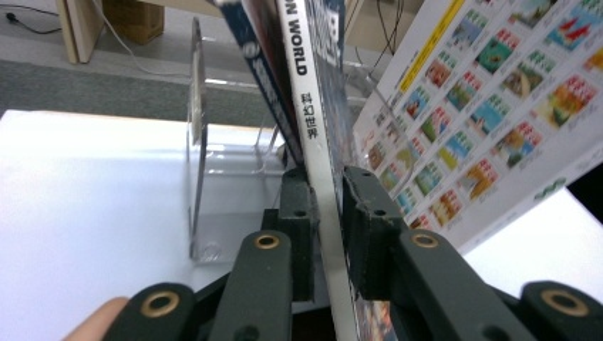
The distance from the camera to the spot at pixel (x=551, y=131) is 20.1 centimeters.
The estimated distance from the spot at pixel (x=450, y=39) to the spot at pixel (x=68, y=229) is 34.7 centimeters.
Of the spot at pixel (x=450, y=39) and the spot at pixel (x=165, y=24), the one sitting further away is the spot at pixel (x=165, y=24).
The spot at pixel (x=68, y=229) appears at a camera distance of 24.0 centimeters.
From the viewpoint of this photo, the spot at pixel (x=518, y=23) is 21.6 centimeters away.
